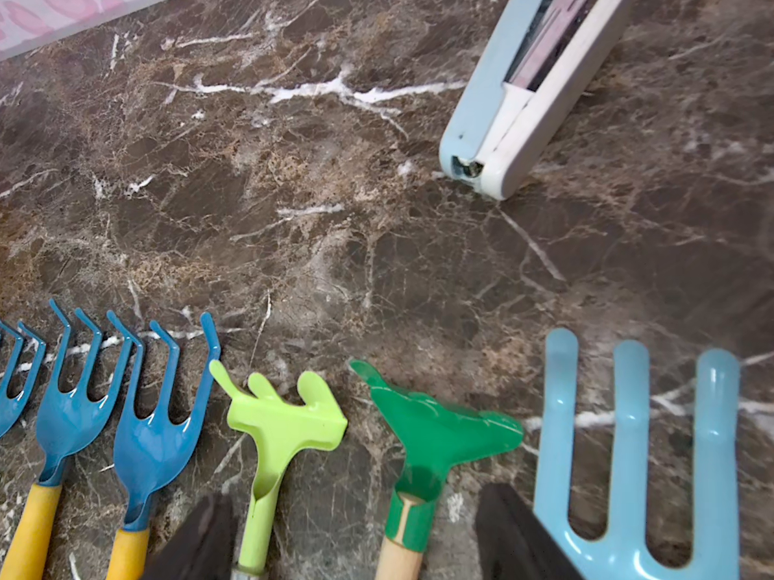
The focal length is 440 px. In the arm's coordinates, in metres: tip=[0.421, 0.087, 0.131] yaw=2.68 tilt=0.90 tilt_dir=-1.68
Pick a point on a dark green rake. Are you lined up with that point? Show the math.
Dark green rake: pixel (433, 433)
Where the gripper would land if lowered straight down: (463, 486)
Error right in the picture ≈ -0.010 m
Error up in the picture ≈ 0.021 m
Picture right, in the arm's axes = (cos(yaw), sin(yaw)) = (cos(2.68), sin(2.68)) = (-0.895, 0.445)
Picture up, in the arm's axes = (-sin(yaw), cos(yaw)) = (-0.445, -0.895)
Move = error right × picture right + error up × picture up = -0.010 × (-0.895, 0.445) + 0.021 × (-0.445, -0.895) = (0.000, -0.023) m
New position = tip + move = (0.421, 0.087) + (0.000, -0.023) = (0.421, 0.064) m
Length of the move = √(0.000² + (-0.023)²) = 0.023 m
Lined up (within 0.02 m)? 0.023 ≥ 0.02, so no
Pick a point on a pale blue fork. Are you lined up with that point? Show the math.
Pale blue fork: pixel (636, 519)
Where the gripper would land if lowered straight down: (463, 486)
Error right in the picture ≈ 0.064 m
Error up in the picture ≈ -0.007 m
Picture right, in the arm's axes = (cos(yaw), sin(yaw)) = (cos(2.68), sin(2.68)) = (-0.895, 0.445)
Picture up, in the arm's axes = (-sin(yaw), cos(yaw)) = (-0.445, -0.895)
Move = error right × picture right + error up × picture up = 0.064 × (-0.895, 0.445) + (-0.007) × (-0.445, -0.895) = (-0.054, 0.035) m
New position = tip + move = (0.421, 0.087) + (-0.054, 0.035) = (0.367, 0.122) m
Length of the move = √((-0.054)² + 0.035²) = 0.064 m
Lined up (within 0.02 m)? 0.064 ≥ 0.02, so no
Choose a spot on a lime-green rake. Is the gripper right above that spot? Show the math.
Lime-green rake: pixel (278, 418)
Where the gripper would land if lowered straight down: (463, 486)
Error right in the picture ≈ -0.092 m
Error up in the picture ≈ 0.028 m
Picture right, in the arm's axes = (cos(yaw), sin(yaw)) = (cos(2.68), sin(2.68)) = (-0.895, 0.445)
Picture up, in the arm's axes = (-sin(yaw), cos(yaw)) = (-0.445, -0.895)
Move = error right × picture right + error up × picture up = -0.092 × (-0.895, 0.445) + 0.028 × (-0.445, -0.895) = (0.070, -0.066) m
New position = tip + move = (0.421, 0.087) + (0.070, -0.066) = (0.491, 0.021) m
Length of the move = √(0.070² + (-0.066)²) = 0.096 m
Lined up (within 0.02 m)? 0.096 ≥ 0.02, so no
